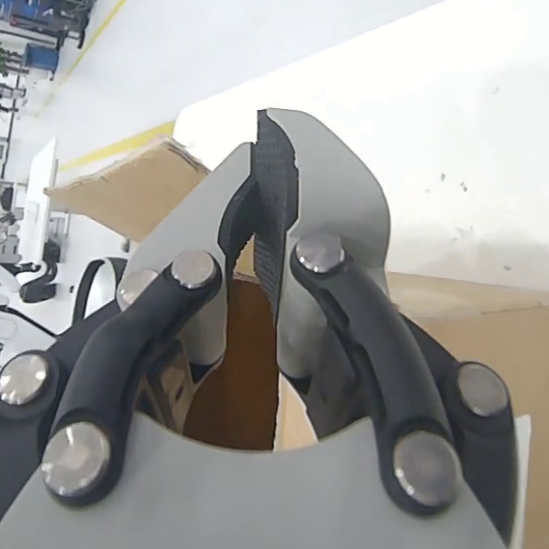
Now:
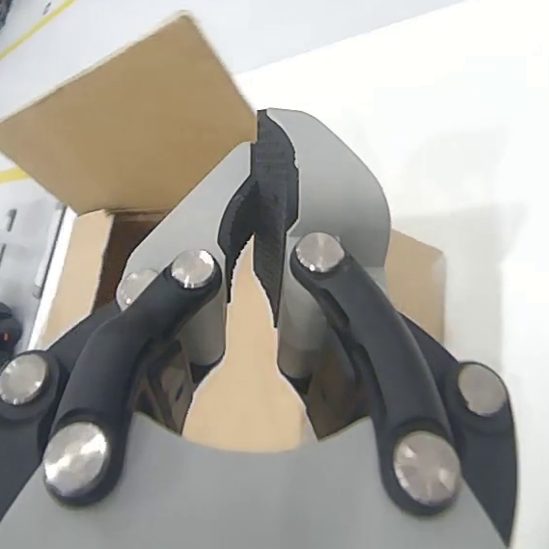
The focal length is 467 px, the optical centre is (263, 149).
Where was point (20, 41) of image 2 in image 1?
[113, 13]
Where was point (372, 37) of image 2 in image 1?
out of view
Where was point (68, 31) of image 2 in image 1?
out of view
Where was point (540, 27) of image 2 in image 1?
out of view
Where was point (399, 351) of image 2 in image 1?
on the gripper
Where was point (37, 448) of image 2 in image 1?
on the gripper
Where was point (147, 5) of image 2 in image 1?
out of view
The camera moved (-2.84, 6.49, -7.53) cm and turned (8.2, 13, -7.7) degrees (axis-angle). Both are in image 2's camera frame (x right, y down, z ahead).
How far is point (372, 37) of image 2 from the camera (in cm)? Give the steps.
Same point in image 1: out of view, so can't triangulate
Estimated depth ≈ 46.7 cm
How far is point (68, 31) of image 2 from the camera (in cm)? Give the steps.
Same point in image 1: out of view, so can't triangulate
Estimated depth ≈ 321.4 cm
